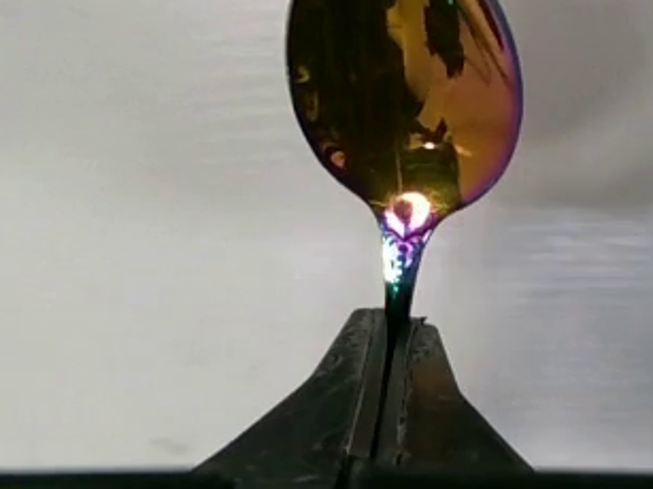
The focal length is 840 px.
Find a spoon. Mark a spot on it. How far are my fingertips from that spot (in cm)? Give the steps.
Where the fingertips would meet: pixel (395, 337), depth ≈ 14.9 cm
Spoon: pixel (403, 64), depth ≈ 11.5 cm
Ahead = object depth - fingertip depth = 11.5 - 14.9 = -3.4 cm
Right of the fingertips ≈ 0.2 cm
Down from the fingertips ≈ -4.1 cm
Straight-line distance = √(ahead² + right² + down²) = √((-3.4)² + 0.2² + (-4.1)²) = 5.3 cm
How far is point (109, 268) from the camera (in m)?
0.205
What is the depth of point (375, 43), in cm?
11.4
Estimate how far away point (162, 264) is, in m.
0.201
